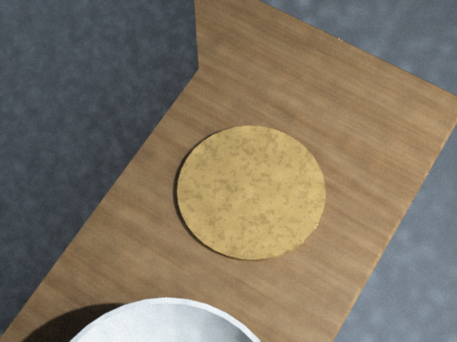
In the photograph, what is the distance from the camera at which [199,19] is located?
0.528 metres

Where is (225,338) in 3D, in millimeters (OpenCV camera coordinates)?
(-2, 94, 389)

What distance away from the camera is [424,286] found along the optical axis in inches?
47.53

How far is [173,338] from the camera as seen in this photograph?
1.309 feet

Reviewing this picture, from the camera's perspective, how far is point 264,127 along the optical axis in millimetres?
479

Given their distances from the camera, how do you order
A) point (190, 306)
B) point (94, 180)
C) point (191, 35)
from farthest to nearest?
point (191, 35)
point (94, 180)
point (190, 306)

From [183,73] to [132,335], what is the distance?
18.7 cm

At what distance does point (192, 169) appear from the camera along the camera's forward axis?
0.464 meters

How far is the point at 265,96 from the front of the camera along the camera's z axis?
1.626 feet

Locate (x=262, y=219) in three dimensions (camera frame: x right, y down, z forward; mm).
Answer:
(22, 31, 447)

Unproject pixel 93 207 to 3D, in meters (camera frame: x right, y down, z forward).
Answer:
(-0.088, 0.024, 0.451)

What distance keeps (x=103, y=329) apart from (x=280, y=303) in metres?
0.111

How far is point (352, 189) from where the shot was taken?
0.461 meters

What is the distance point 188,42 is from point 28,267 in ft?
0.589

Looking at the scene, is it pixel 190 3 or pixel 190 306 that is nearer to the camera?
pixel 190 306

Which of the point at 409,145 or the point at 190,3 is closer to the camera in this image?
the point at 190,3

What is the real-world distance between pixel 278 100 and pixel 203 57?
6.6cm

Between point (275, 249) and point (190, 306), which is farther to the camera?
point (275, 249)

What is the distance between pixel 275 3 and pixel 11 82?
1256mm

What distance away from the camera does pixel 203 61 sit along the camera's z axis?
0.510 m

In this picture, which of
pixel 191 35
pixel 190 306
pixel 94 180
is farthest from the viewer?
pixel 191 35

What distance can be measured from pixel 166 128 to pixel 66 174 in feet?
0.350

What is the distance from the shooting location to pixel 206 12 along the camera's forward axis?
531mm
